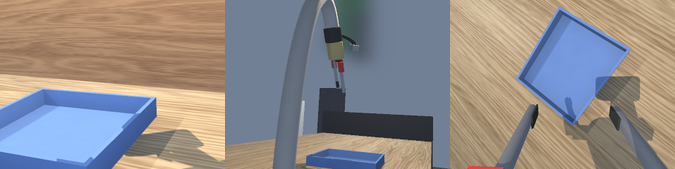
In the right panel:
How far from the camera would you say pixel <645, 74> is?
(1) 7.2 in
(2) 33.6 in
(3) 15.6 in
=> (3) 15.6 in
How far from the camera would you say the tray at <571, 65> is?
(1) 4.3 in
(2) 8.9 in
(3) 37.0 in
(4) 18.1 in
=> (4) 18.1 in
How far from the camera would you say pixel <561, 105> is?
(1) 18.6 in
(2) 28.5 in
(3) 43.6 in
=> (1) 18.6 in
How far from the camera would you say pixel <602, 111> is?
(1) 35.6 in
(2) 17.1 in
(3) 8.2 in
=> (2) 17.1 in
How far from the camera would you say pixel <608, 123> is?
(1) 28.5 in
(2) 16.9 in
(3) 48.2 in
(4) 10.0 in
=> (2) 16.9 in
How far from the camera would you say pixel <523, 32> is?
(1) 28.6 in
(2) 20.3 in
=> (2) 20.3 in
